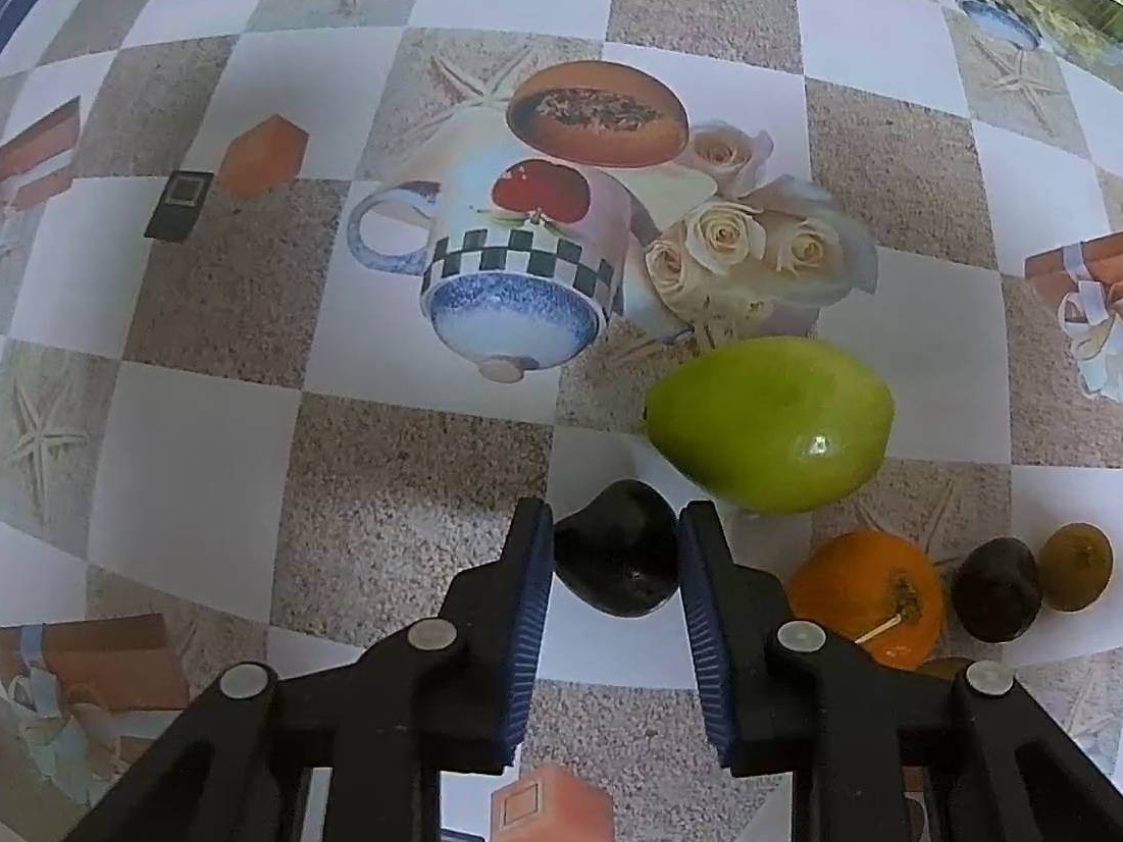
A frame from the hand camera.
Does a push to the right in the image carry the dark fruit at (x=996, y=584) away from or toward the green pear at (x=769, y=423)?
away from
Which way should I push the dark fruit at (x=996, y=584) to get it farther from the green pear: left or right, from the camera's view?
right
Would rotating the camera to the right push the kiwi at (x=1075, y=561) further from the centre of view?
no
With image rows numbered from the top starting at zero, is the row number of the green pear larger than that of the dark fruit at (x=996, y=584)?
no
